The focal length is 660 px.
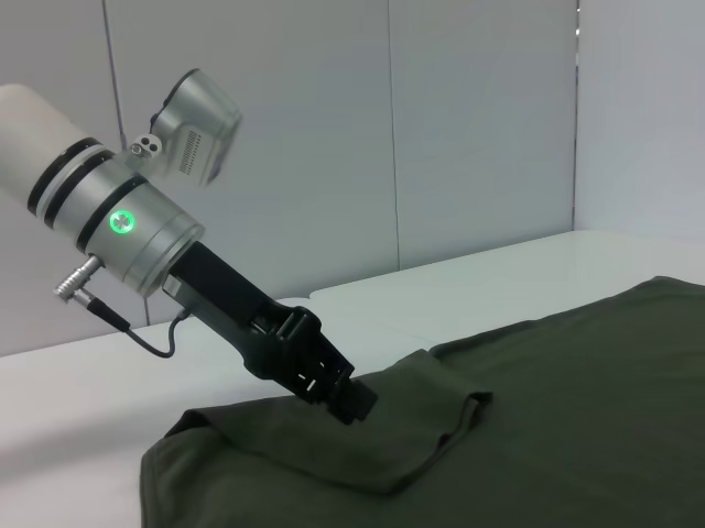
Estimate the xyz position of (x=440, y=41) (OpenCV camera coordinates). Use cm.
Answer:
(12.2, -33.8, 100.5)

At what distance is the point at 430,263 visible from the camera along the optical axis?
1.066m

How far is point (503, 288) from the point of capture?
0.872 metres

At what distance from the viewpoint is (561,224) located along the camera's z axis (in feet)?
4.025

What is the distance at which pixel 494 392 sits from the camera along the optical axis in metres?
0.544

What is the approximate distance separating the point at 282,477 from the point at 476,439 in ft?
0.447

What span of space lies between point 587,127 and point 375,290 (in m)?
0.541

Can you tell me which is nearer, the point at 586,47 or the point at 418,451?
the point at 418,451

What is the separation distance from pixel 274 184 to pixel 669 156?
63.2 centimetres

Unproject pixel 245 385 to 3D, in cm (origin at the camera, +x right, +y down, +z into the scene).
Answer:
(-10.2, 10.7, 60.1)

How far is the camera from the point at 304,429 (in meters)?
0.487

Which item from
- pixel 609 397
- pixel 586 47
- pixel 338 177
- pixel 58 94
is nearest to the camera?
pixel 609 397

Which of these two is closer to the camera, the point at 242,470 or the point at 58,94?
the point at 242,470

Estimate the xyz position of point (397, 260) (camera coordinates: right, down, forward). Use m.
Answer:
(0.059, -0.010, 1.028)

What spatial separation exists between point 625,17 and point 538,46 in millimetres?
138

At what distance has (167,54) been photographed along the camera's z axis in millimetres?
778

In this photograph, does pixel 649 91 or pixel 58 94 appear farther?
pixel 649 91

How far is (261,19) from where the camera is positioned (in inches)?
32.97

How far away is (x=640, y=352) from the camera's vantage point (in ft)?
1.997

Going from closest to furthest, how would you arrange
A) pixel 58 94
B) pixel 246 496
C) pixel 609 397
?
pixel 246 496
pixel 609 397
pixel 58 94

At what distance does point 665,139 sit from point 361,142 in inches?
19.39

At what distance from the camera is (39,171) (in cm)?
41.2

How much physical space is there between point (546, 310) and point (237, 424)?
0.412 meters
